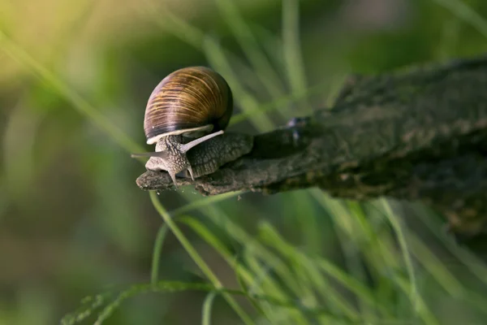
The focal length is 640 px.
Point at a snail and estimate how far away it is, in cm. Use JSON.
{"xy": [191, 124], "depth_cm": 24.5}
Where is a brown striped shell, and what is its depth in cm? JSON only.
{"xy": [188, 104], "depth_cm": 24.2}
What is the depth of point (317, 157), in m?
0.240
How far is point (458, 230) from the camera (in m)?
0.263
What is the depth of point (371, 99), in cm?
25.0
